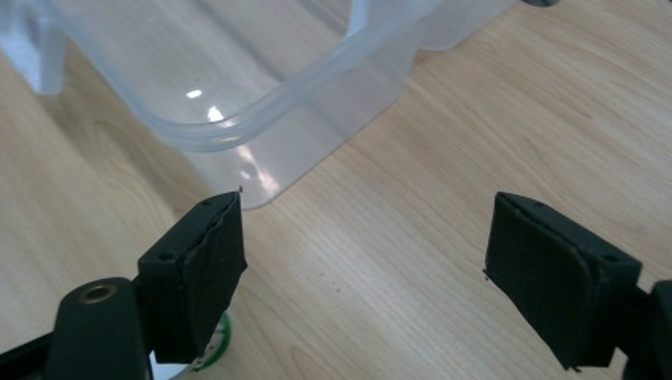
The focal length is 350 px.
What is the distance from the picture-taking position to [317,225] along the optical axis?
227 millimetres

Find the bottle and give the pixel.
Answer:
[211,355]

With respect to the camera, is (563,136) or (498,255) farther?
(563,136)

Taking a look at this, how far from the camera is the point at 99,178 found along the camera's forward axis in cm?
23.3

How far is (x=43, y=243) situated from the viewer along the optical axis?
21.4 centimetres

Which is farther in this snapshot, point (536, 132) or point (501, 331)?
point (536, 132)

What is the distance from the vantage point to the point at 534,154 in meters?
0.257

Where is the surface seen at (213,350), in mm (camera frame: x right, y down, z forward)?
(-69, 91, 194)

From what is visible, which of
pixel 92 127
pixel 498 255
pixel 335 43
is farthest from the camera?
pixel 335 43

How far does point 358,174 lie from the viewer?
24.3cm

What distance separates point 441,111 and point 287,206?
140mm

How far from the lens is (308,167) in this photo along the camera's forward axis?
24.3 cm

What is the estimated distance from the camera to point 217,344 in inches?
7.69

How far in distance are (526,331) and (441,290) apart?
55 mm

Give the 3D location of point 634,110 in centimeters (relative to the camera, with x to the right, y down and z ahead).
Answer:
(24.4, -6.5, 27.9)

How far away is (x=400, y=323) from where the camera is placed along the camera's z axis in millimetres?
205

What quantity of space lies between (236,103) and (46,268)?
161mm

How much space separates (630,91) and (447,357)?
270 millimetres
